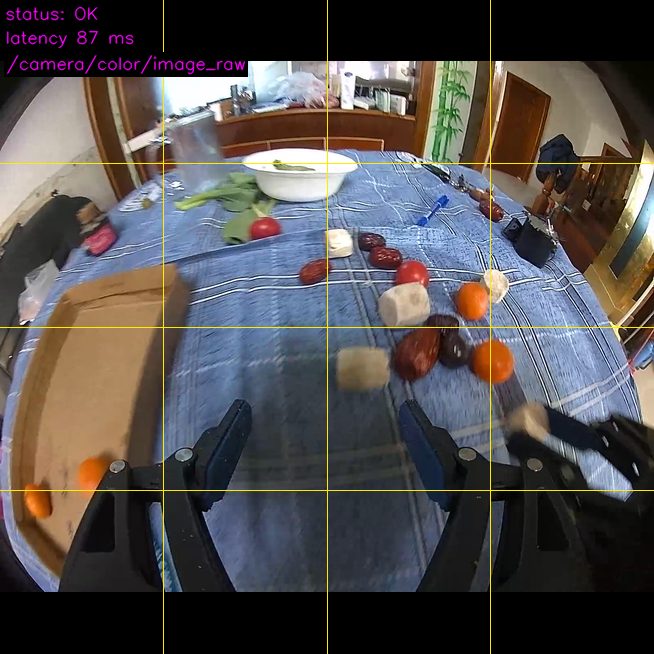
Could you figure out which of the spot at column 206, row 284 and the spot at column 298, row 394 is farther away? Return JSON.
{"answer": "spot at column 206, row 284"}
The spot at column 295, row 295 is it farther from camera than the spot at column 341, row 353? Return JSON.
{"answer": true}
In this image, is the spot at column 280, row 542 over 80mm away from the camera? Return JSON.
{"answer": true}
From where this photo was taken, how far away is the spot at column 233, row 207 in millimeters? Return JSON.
{"answer_mm": 294}
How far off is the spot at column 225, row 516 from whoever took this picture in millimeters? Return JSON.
{"answer_mm": 113}
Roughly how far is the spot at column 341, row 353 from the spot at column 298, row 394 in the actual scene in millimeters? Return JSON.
{"answer_mm": 40}
